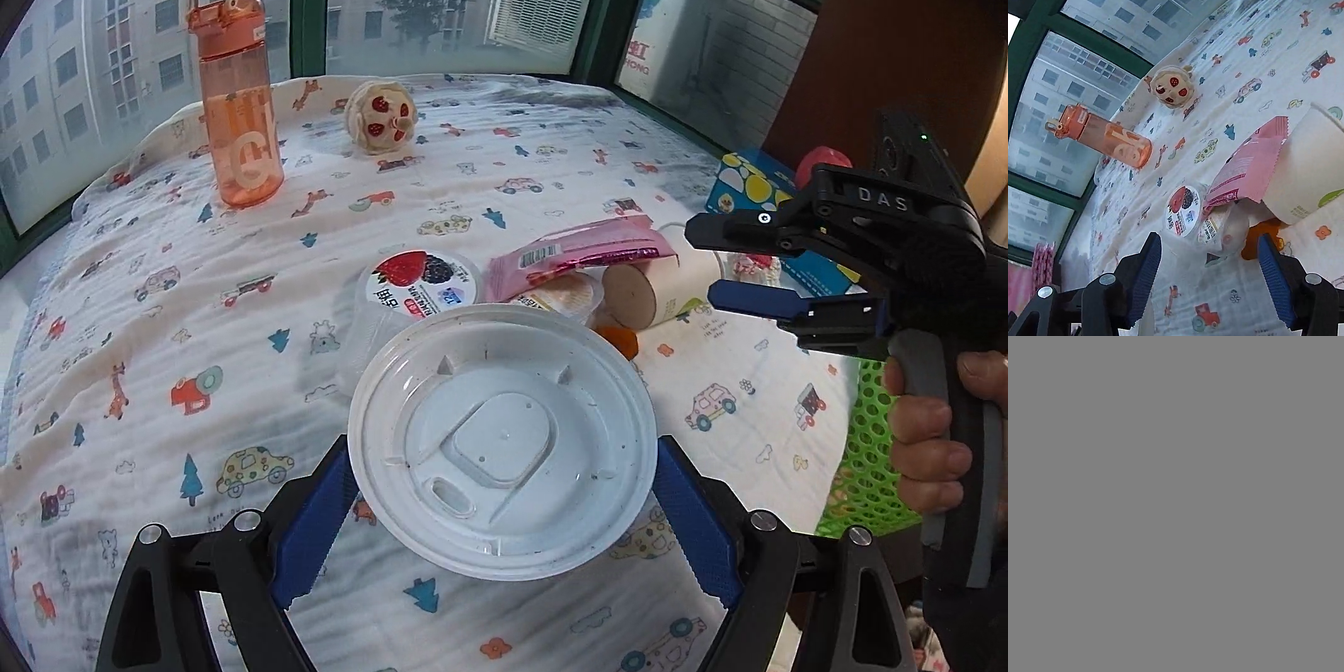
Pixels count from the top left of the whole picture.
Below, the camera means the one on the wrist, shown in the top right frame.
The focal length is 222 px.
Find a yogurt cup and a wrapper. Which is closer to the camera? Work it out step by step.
Yogurt cup: pixel (1182, 212), depth ≈ 29.2 cm
Wrapper: pixel (1247, 163), depth ≈ 16.5 cm
Depths: 16.5 < 29.2
Answer: wrapper
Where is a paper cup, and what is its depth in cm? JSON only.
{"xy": [1315, 167], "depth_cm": 14.2}
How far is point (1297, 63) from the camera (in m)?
0.251
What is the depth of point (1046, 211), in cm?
80.3
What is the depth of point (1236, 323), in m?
0.191
